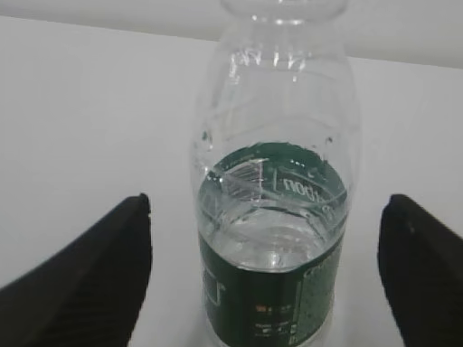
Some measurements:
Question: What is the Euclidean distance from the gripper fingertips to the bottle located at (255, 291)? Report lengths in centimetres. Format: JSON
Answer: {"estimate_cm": 4.3}

